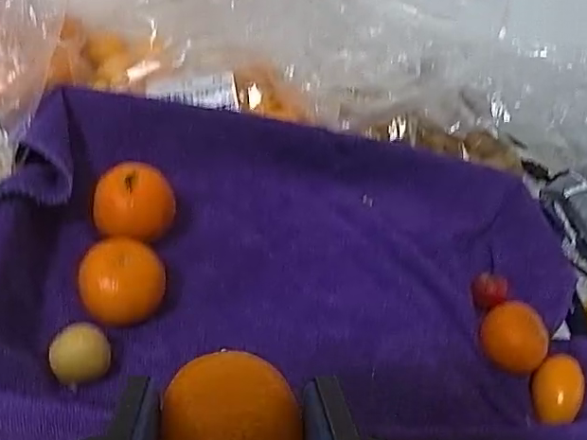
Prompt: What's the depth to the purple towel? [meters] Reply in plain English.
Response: 0.332m, roughly.

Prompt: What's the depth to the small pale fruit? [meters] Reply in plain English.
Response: 0.228m, roughly.

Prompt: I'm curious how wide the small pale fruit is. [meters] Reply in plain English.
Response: Maybe 0.027m.

